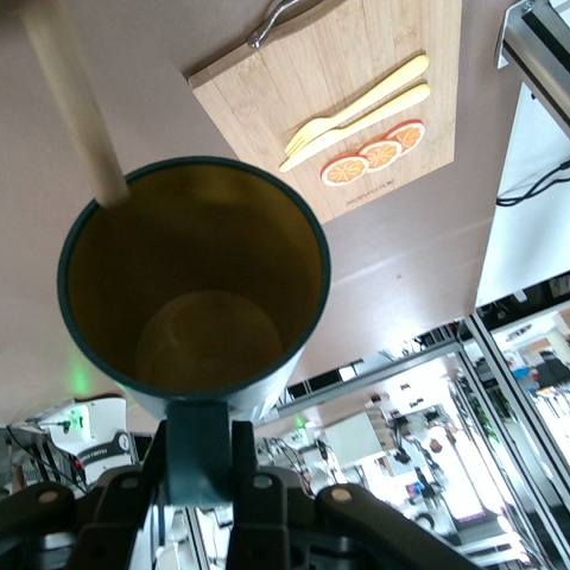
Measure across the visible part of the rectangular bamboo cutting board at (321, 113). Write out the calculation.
Physical span ~ 23.8 cm
Edges: (238, 155), (459, 44)
Span in pixels = sqrt((459 - 238)**2 + (155 - 44)**2) = 247 px
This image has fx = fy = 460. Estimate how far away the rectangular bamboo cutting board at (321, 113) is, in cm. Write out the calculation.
Depth = focal length * physical span / span in pixels = 460 * 23.8 / 247 = 44.3 cm
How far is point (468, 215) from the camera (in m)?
0.83
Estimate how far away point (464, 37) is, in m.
0.45
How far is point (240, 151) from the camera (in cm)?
48.5
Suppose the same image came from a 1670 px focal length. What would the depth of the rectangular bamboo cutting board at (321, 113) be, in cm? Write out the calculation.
Depth = focal length * physical span / span in pixels = 1670 * 23.8 / 247 = 160.9 cm
